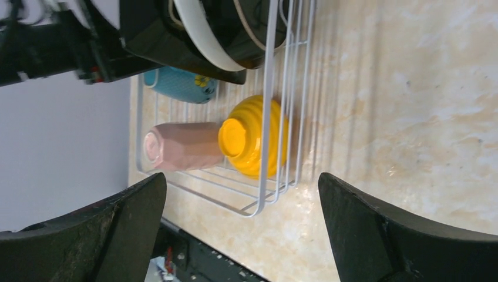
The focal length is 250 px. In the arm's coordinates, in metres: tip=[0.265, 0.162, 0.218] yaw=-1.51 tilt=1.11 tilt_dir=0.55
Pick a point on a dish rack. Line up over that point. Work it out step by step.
Dish rack: pixel (269, 65)
Going straight down, the gripper lands at: (363, 166)
Gap right in the picture ~ -0.053 m
Gap up in the picture ~ 0.103 m
Picture right, in the arm's axes = (cos(yaw), sin(yaw)) = (cos(-1.51), sin(-1.51)) = (0.061, -0.998)
Picture up, in the arm's axes = (-sin(yaw), cos(yaw)) = (0.998, 0.061)
Move = gap right * picture right + gap up * picture up = -0.053 * (0.061, -0.998) + 0.103 * (0.998, 0.061) = (0.100, 0.059) m
New position = tip + move = (0.265, 0.162) + (0.100, 0.059) = (0.365, 0.221) m
Distance to move = sqrt(0.100**2 + 0.059**2) = 0.116 m
Already lined up (within 0.02 m)? 0.116 >= 0.02, so no
